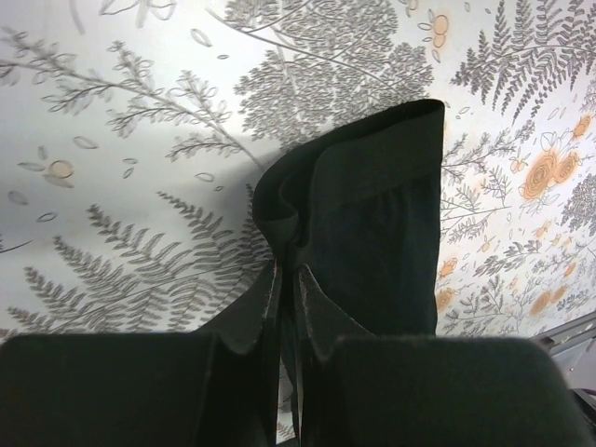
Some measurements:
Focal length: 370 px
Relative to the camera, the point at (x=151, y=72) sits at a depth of 6 inches.
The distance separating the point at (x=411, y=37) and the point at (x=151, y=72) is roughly 5 inches.
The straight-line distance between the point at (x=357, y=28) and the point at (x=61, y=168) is 6 inches.
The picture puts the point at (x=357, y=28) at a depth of 7 inches.
